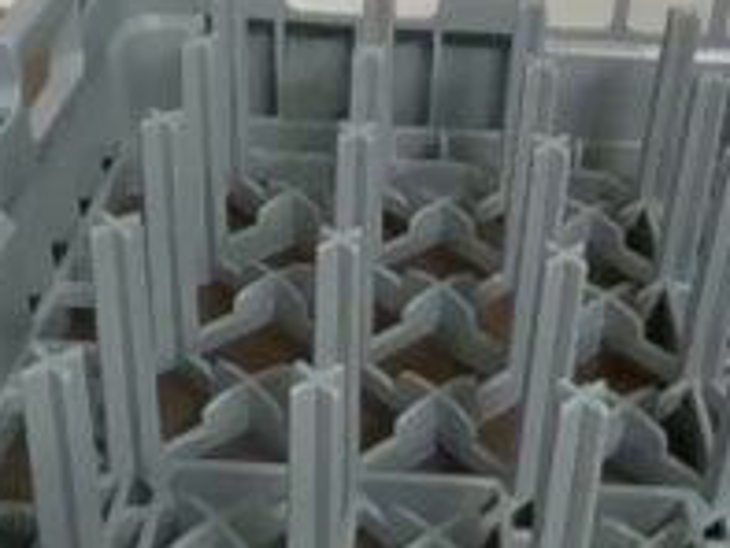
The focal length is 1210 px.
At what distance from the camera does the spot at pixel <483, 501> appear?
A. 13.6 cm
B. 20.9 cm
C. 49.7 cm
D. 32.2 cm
D
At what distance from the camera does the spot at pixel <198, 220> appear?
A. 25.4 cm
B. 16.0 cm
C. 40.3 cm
C
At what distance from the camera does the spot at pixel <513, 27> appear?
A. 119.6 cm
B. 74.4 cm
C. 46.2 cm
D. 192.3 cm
C
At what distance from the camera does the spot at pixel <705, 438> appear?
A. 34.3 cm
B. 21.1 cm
A
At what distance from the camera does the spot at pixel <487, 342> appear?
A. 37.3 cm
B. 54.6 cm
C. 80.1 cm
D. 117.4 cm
A
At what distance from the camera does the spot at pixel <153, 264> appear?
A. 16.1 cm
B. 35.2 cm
B
